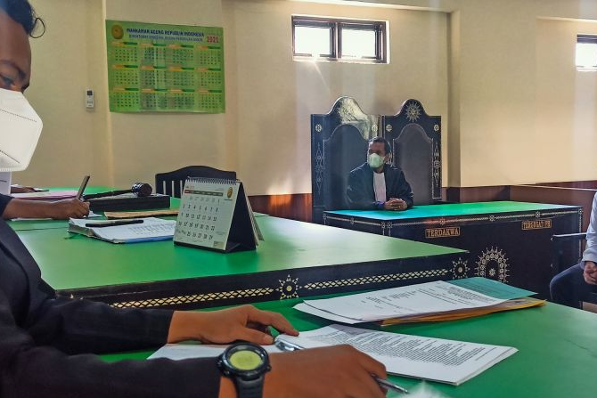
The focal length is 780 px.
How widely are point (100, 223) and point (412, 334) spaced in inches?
63.9

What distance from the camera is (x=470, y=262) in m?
4.80

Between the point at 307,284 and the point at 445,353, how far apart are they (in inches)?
27.2

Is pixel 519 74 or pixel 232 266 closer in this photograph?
pixel 232 266

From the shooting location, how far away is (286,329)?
1188 mm

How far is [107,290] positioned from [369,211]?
12.8 ft

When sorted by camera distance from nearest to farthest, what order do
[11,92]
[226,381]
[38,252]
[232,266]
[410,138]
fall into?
[226,381] < [11,92] < [232,266] < [38,252] < [410,138]

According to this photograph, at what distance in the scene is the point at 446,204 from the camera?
20.4 feet

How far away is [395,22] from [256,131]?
5.15ft

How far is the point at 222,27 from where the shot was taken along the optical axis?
594 cm

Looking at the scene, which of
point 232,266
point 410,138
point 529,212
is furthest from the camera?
point 410,138

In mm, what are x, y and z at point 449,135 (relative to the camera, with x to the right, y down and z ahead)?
(1351, -563, 6940)

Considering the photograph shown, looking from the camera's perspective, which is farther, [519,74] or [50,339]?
[519,74]

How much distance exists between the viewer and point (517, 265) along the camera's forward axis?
16.8ft

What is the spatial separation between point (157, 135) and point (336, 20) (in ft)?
5.99

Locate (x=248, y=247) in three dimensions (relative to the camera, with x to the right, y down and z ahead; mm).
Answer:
(-134, 132, 2087)

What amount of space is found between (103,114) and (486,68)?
3.29 metres

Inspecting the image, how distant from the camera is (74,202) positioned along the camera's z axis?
2964 millimetres

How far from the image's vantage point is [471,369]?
40.0 inches

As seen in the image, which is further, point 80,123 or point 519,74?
point 519,74

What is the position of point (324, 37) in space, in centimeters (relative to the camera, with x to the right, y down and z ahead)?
(22, -133, 654)

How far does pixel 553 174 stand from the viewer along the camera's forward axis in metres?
7.44

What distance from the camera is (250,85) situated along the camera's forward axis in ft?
20.4
